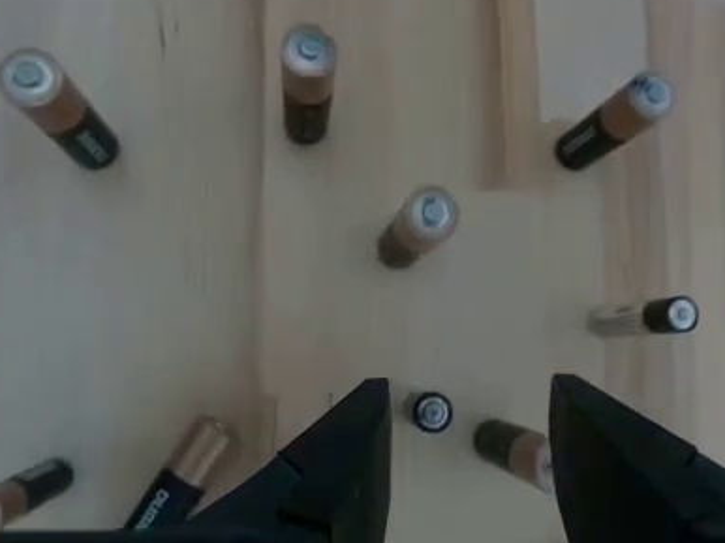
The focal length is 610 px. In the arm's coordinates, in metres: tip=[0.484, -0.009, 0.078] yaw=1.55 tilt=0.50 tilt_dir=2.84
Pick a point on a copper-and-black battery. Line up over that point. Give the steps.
Copper-and-black battery: at (42, 91)
Spot straight below the gripper: (417, 395)
Error right in the image: about -0.086 m
Error up in the image: about 0.067 m
Image right, in the arm's axes = (cos(yaw), sin(yaw)) = (cos(1.55), sin(1.55)) = (0.021, 1.000)
Image up, in the arm's axes = (-sin(yaw), cos(yaw)) = (-1.000, 0.021)
Move = error right * image right + error up * image up = -0.086 * (0.021, 1.000) + 0.067 * (-1.000, 0.021) = (-0.069, -0.085) m
Target = tip + move = (0.484, -0.009) + (-0.069, -0.085) = (0.415, -0.094) m
Distance to move = sqrt((-0.069)^2 + (-0.085)^2) = 0.109 m
Lined up before the move (within 0.02 m)? 0.109 >= 0.02, so no
